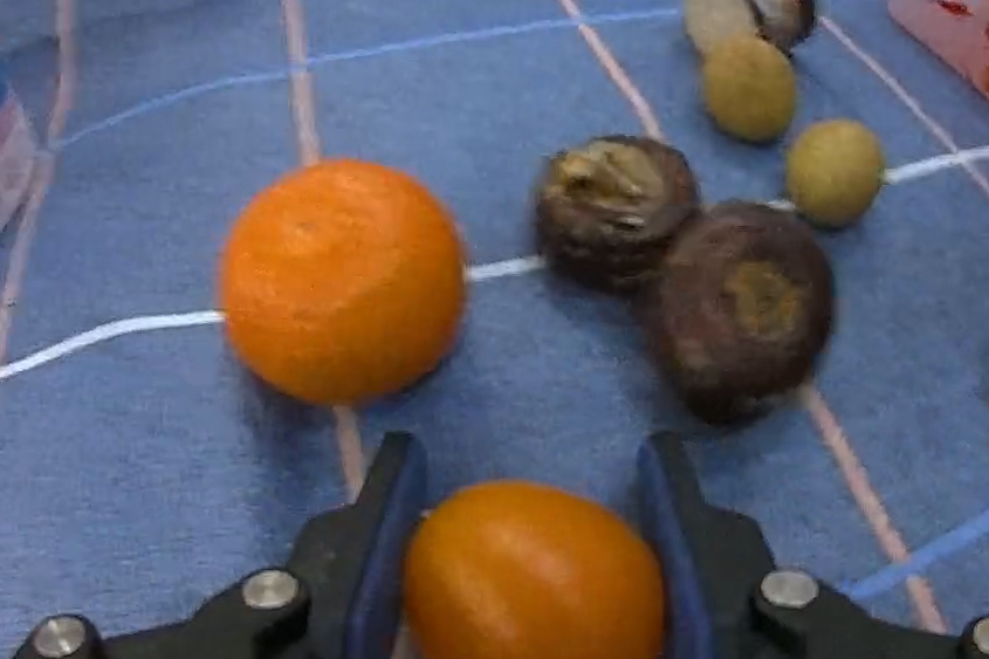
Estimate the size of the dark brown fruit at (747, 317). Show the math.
Physical size ≈ 3.5 cm
Endpoints: (686, 228), (795, 387)
Apparent size = √((795 - 686)² + (387 - 228)²) = 193 px
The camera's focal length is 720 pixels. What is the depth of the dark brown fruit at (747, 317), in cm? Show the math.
Depth = focal length × physical size / apparent size = 720 × 3.5 / 193 = 13.1 cm
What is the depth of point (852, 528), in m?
0.118
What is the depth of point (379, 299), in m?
0.120
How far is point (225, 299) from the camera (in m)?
0.121
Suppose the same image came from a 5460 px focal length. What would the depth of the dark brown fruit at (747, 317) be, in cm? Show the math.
Depth = focal length × physical size / apparent size = 5460 × 3.5 / 193 = 99.0 cm
